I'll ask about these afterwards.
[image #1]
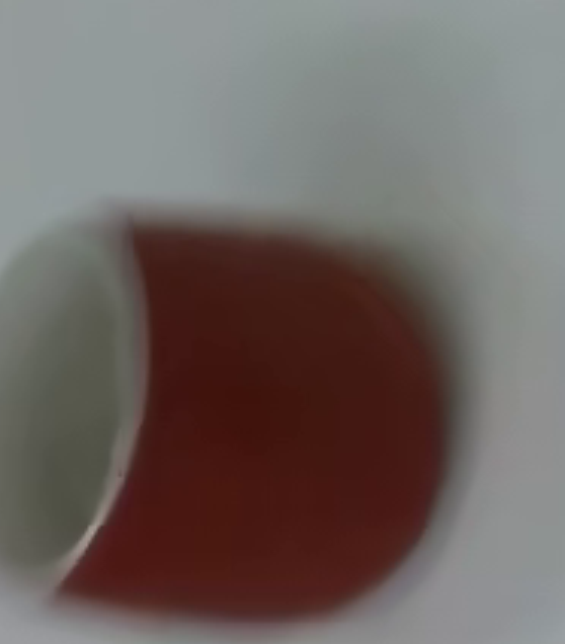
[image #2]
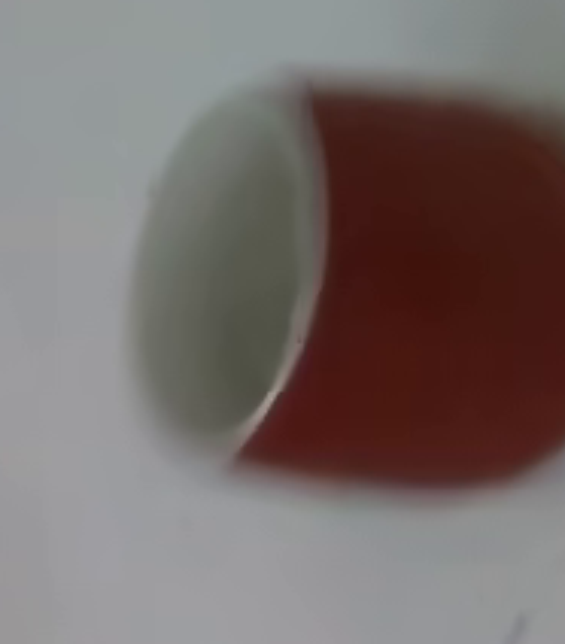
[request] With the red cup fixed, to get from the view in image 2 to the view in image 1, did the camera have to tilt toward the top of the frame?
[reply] yes
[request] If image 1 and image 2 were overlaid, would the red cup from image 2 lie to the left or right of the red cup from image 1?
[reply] right
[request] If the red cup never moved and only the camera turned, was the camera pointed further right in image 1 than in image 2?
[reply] yes
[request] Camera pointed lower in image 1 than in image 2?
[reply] no
